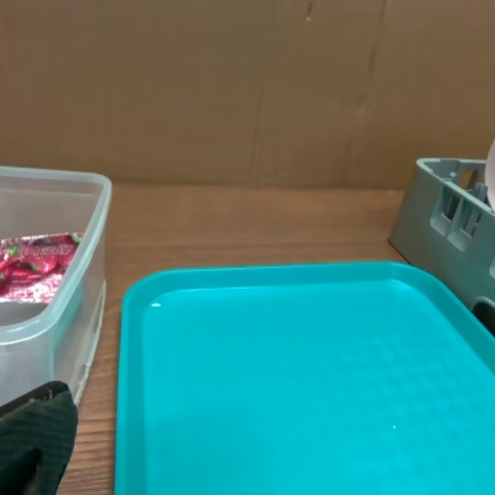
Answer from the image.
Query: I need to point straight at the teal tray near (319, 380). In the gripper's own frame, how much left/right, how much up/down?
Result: right by 0.9 inches / down by 6.4 inches
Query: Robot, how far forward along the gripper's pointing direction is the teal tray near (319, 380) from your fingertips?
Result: 7.3 inches
